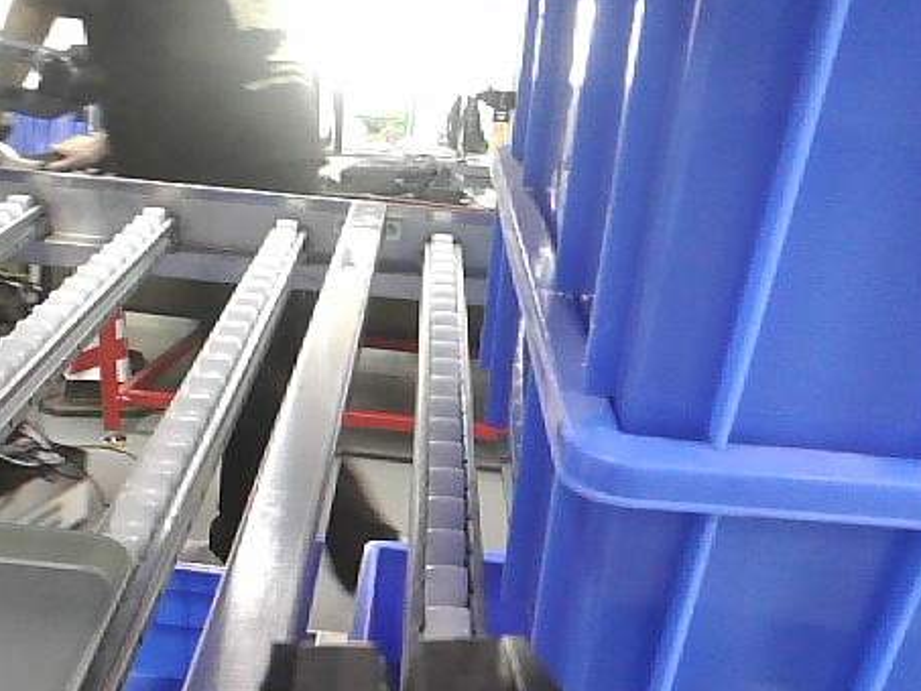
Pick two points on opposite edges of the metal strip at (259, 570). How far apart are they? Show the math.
Real size: about 4.1 cm
Edges: (232, 561), (310, 588)
Size in pixels = sqrt((310 - 232)^2 + (588 - 561)^2) = 83 px
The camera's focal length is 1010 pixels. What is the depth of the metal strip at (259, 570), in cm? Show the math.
Distance from the camera = focal length * real size / size in pixels = 1010 * 4.1 / 83 = 49.9 cm
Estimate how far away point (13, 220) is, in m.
1.038
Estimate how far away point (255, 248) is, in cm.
107.9
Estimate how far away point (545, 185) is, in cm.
60.6
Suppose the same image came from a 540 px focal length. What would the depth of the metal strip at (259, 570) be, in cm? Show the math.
Distance from the camera = focal length * real size / size in pixels = 540 * 4.1 / 83 = 26.7 cm
